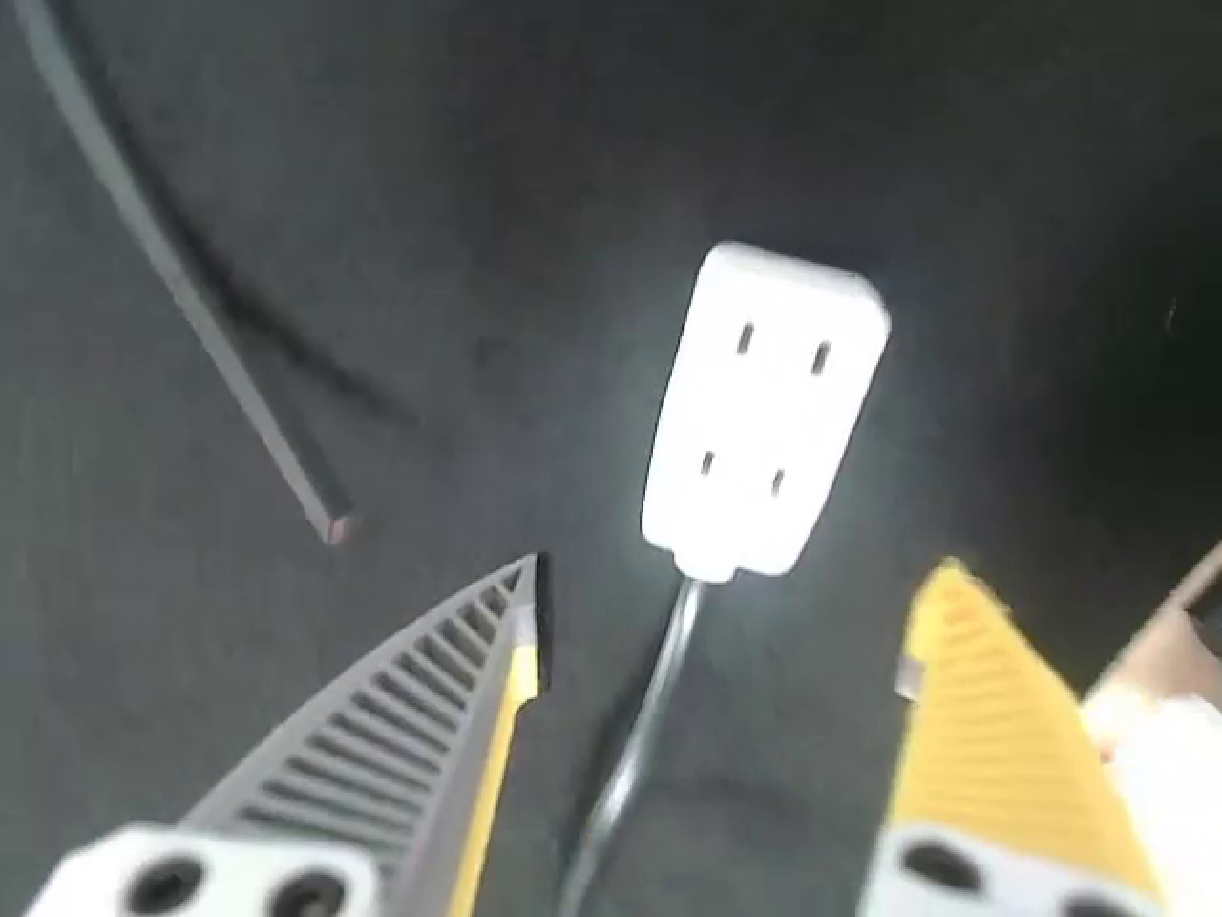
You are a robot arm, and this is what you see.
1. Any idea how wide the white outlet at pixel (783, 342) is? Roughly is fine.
Approximately 3 cm.
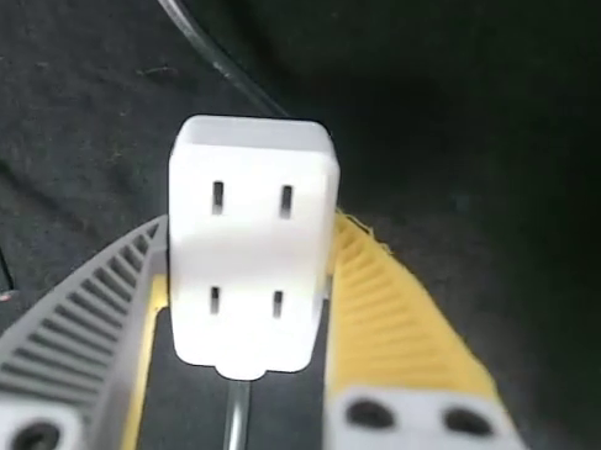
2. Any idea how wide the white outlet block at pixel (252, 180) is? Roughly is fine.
Approximately 3 cm.
